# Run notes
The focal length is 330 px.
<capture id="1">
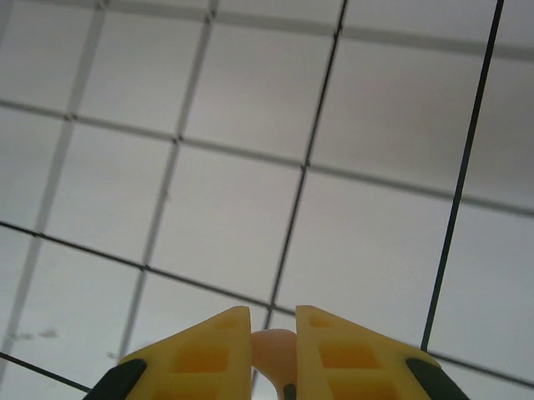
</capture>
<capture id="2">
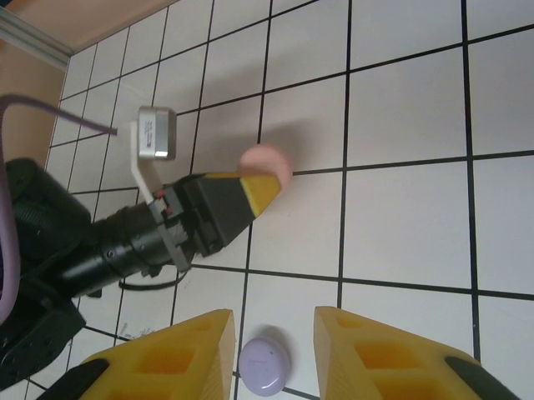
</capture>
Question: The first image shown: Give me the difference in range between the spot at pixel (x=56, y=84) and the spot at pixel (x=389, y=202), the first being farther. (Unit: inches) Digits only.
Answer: 2.4

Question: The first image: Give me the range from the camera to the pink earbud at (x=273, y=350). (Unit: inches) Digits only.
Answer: 3.7

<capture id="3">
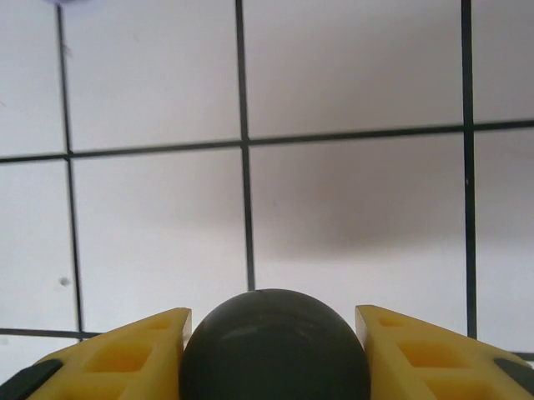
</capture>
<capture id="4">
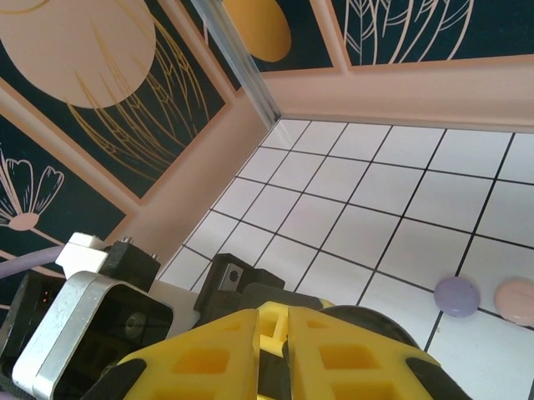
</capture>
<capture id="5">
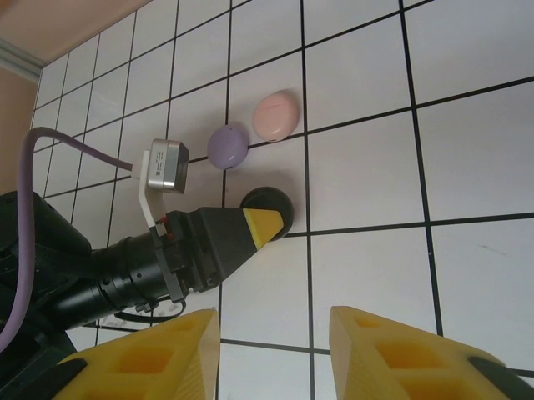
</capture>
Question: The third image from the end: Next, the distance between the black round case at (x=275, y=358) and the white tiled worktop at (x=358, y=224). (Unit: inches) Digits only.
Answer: 3.6

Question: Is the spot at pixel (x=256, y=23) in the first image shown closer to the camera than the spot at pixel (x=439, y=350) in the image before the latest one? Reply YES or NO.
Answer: YES

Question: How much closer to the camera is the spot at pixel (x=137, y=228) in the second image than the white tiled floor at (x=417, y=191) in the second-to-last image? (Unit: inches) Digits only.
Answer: 10.8

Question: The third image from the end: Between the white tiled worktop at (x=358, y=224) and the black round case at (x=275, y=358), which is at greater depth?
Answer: white tiled worktop

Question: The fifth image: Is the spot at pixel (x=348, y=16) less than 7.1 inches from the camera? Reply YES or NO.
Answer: NO

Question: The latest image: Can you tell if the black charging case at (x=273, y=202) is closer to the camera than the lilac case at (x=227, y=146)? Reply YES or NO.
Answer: YES

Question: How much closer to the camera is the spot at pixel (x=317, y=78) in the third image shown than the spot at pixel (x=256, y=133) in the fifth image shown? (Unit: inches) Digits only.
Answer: 7.5

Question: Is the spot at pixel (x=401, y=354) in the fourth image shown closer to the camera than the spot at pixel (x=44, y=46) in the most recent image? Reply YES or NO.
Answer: YES

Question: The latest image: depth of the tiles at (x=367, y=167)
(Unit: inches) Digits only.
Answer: 11.3

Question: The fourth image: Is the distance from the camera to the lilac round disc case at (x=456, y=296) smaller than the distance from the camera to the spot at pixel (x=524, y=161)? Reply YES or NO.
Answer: YES

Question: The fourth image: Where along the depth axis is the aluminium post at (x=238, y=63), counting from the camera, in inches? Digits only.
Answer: 31.0

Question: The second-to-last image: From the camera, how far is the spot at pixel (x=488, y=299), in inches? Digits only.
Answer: 15.5

